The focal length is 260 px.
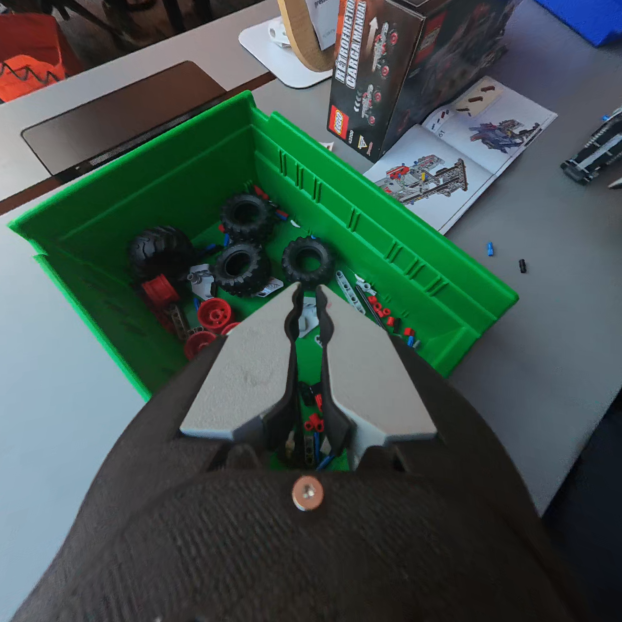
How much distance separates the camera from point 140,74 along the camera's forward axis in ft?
1.26

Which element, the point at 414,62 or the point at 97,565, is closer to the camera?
the point at 97,565

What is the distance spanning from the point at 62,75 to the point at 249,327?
1777 millimetres

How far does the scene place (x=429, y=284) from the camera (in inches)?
8.72

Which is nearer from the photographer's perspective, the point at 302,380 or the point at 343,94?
the point at 302,380

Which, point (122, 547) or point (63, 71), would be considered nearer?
point (122, 547)

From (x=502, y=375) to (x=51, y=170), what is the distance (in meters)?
0.56

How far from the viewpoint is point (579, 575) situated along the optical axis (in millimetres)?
211

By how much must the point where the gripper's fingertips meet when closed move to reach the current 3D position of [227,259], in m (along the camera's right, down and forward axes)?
(-0.083, -0.036, 0.107)

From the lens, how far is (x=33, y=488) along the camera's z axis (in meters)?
0.21

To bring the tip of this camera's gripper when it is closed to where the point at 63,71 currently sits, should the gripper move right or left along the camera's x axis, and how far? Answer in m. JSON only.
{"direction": "left", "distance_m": 1.060}

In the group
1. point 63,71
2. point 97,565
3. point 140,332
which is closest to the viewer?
point 97,565

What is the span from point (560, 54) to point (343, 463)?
740 mm

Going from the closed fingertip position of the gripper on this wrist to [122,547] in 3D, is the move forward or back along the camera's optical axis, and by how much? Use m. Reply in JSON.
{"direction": "back", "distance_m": 0.109}

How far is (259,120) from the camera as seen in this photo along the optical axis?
241 mm

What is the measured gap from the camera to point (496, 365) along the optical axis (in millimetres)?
264

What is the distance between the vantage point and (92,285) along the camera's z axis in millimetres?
197

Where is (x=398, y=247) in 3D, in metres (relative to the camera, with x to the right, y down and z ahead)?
(0.074, -0.053, 0.218)

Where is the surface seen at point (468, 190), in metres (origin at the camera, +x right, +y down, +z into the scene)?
(0.193, -0.147, 0.319)

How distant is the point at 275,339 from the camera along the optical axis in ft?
0.31

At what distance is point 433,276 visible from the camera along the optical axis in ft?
0.70

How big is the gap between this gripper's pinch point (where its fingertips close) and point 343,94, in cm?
29.1

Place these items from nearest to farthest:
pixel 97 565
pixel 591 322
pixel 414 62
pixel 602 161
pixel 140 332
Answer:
1. pixel 97 565
2. pixel 140 332
3. pixel 414 62
4. pixel 591 322
5. pixel 602 161

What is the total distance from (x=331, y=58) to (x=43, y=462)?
505 mm

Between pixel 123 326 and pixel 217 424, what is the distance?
159 mm

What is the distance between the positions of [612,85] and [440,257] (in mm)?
567

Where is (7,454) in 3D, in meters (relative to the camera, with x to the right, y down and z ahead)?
(-0.251, 0.119, 0.216)
